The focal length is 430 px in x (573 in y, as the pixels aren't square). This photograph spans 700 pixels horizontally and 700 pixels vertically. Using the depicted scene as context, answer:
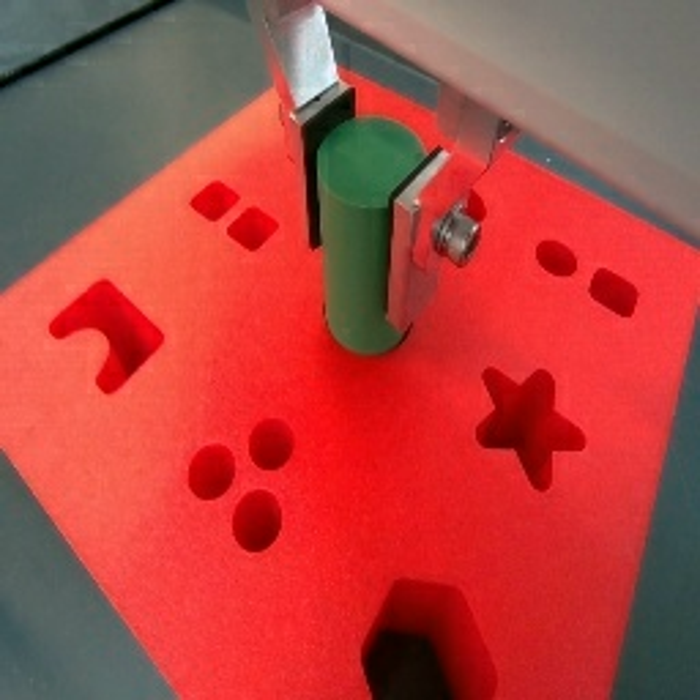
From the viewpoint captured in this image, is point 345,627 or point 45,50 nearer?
point 345,627

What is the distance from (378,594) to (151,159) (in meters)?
0.278

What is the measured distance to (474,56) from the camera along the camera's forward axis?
0.240 ft

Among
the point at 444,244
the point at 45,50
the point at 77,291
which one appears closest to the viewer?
the point at 444,244

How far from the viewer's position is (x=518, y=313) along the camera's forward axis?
6.74 inches

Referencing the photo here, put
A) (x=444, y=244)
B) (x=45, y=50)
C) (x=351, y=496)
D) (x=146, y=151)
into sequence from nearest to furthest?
(x=444, y=244) → (x=351, y=496) → (x=146, y=151) → (x=45, y=50)

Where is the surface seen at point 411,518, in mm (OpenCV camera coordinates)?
(21, 39, 131)

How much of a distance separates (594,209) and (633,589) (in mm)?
136

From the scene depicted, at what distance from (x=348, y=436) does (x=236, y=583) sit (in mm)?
48

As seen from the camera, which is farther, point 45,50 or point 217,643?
point 45,50

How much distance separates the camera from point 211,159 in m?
0.215

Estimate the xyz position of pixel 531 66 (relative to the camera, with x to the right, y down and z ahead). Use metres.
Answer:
(0.030, -0.034, 0.068)

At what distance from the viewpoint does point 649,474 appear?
13.9cm

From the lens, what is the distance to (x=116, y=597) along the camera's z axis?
117 millimetres

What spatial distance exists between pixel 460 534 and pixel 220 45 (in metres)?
0.389

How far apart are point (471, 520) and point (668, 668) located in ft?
0.325

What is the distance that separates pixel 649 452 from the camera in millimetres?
143

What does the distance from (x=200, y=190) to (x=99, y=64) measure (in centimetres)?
24.9

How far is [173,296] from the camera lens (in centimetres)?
17.1

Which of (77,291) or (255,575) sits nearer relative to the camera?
(255,575)

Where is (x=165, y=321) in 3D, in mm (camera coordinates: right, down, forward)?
(-69, -8, 165)

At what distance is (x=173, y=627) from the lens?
114 mm

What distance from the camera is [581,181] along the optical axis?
0.298 meters
